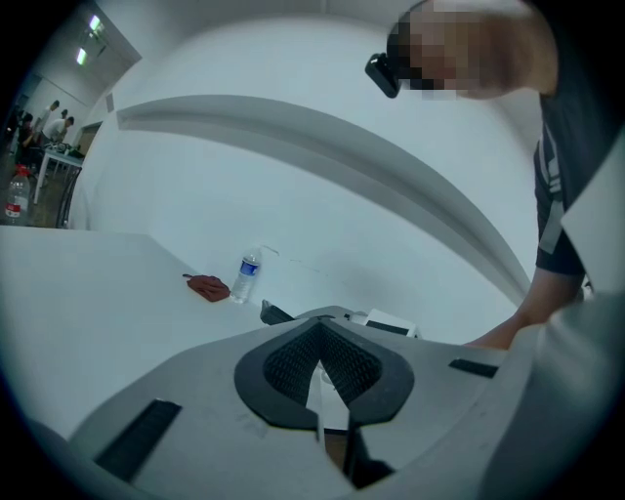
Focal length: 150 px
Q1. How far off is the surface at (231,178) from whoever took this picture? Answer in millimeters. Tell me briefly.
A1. 516 millimeters.

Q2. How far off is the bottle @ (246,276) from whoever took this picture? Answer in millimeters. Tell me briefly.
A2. 479 millimeters.

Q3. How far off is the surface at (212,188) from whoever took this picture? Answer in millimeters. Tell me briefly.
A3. 513 millimeters.

